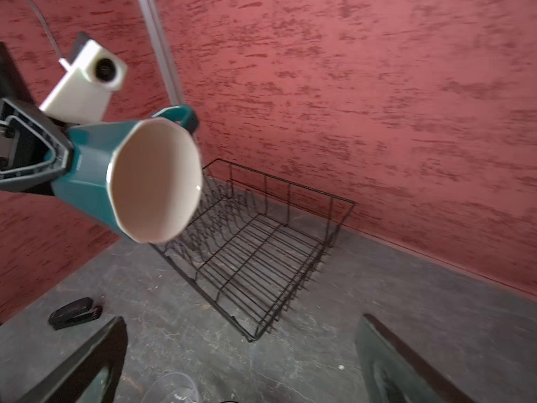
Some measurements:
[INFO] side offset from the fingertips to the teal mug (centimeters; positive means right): -6.8
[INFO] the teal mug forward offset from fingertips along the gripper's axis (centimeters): 7.3
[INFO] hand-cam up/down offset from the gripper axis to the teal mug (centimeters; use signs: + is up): +4.3
